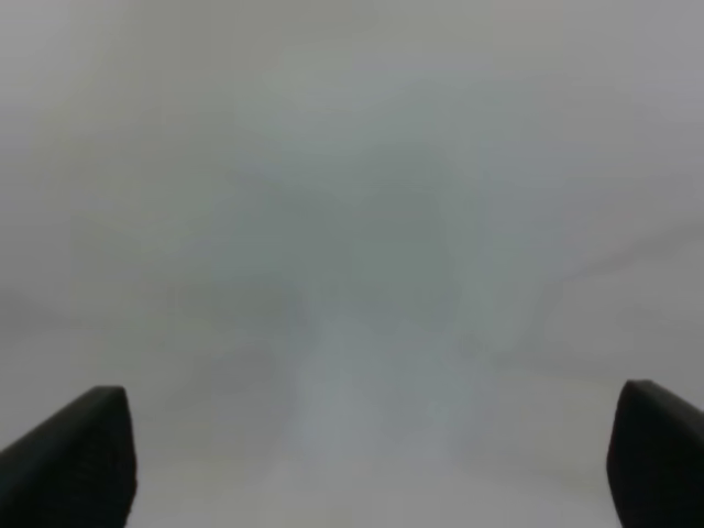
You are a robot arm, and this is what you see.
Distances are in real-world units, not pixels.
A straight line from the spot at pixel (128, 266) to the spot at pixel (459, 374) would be 12.5 centimetres long.
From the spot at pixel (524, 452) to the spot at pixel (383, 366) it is 5.4 centimetres.
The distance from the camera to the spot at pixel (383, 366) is 23.2 centimetres.
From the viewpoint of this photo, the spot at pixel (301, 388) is 22.8 centimetres away.
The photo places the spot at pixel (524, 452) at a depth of 22.1 centimetres.
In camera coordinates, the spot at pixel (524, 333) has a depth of 23.8 centimetres.
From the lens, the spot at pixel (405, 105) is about 27.6 centimetres away.
